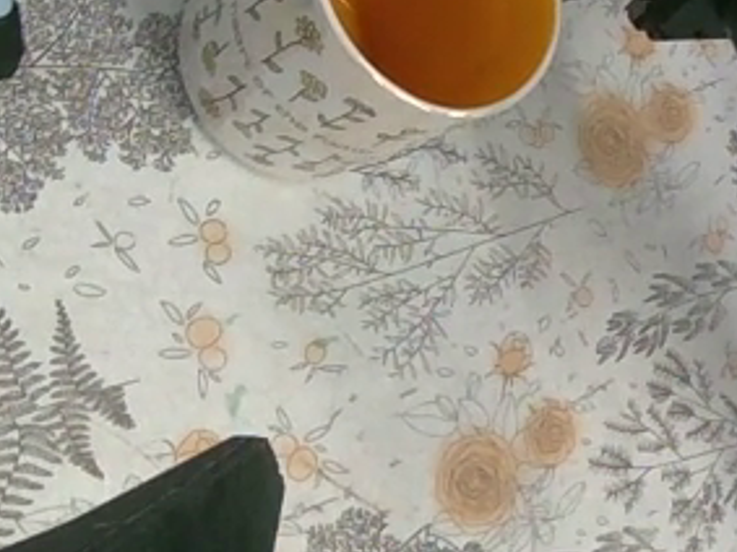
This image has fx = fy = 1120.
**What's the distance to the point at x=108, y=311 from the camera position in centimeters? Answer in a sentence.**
The depth is 41.0 cm.

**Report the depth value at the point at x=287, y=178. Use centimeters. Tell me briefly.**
About 43.7 cm.

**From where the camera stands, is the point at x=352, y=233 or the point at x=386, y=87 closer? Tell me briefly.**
Should be the point at x=386, y=87.

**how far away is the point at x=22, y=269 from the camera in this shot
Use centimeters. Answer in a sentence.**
The point at x=22, y=269 sits about 40.0 cm away.

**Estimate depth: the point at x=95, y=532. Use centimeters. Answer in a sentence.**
It's roughly 11.2 cm from the lens.

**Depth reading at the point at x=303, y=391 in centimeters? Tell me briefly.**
43.8 cm.

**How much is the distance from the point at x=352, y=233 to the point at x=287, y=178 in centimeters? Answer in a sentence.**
They're about 3.5 cm apart.

